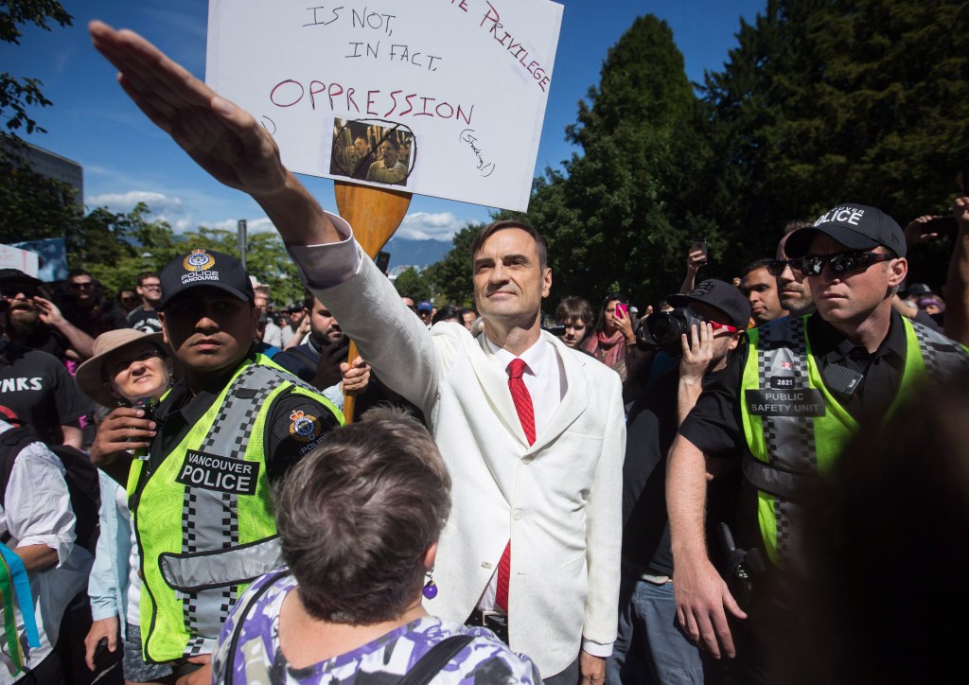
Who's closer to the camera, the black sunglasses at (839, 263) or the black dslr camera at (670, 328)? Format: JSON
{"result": "black sunglasses"}

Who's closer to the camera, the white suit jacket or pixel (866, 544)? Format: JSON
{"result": "pixel (866, 544)"}

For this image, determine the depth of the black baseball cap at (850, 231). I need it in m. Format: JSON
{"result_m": 1.31}

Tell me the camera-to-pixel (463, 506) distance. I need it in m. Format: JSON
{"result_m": 1.33}

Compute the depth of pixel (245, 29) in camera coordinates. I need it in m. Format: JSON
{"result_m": 1.21}

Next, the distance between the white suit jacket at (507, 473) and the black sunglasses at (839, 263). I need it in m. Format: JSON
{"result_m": 0.79}

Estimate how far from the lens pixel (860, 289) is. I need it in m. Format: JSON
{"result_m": 1.30}

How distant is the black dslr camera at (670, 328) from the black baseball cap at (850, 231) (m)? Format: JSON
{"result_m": 0.46}

